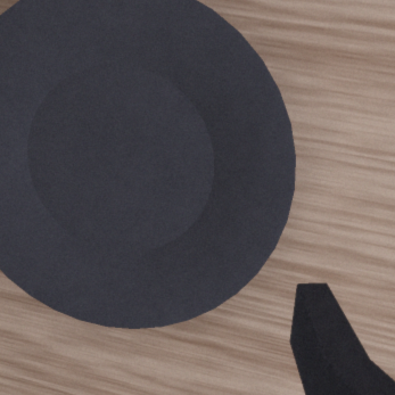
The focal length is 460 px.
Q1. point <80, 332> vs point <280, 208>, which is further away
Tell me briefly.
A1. Point <80, 332> is the farther one.

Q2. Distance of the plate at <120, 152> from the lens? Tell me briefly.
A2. The camera is 233 mm from the plate at <120, 152>.

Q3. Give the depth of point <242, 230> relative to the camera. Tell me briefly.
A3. Around 228 mm.

